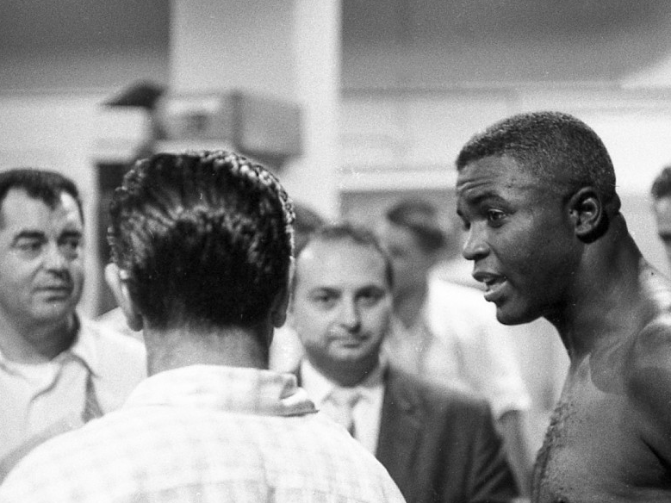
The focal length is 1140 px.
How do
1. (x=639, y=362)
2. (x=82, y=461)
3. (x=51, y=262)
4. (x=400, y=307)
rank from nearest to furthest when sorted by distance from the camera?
(x=82, y=461) < (x=639, y=362) < (x=51, y=262) < (x=400, y=307)

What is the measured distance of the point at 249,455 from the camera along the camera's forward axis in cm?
114

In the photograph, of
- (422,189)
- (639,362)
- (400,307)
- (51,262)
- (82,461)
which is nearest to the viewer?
(82,461)

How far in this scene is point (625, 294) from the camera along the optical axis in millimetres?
1683

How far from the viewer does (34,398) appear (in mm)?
2345

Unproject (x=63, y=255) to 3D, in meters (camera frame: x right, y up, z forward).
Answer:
(-0.55, -0.01, 2.31)

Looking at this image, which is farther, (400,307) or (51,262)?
(400,307)

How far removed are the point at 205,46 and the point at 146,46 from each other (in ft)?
7.18

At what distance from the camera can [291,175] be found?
4.77m

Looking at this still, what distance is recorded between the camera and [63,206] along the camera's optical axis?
2.31m

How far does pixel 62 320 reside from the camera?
7.87ft

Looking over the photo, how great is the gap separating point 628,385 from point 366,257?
103 centimetres

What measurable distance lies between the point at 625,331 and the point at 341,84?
4.60m

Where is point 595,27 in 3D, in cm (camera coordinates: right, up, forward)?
(131, 112, 573)

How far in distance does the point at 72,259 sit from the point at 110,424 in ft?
4.07

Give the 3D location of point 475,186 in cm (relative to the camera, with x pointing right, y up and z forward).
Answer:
(21, 10, 171)

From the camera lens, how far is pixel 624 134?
3295 millimetres

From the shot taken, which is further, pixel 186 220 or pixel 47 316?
pixel 47 316

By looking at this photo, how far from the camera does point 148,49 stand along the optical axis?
6.88 meters

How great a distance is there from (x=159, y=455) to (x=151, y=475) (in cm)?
2

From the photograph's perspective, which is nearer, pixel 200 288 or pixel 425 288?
pixel 200 288

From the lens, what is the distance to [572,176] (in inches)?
66.0

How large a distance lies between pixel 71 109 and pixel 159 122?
2.94m
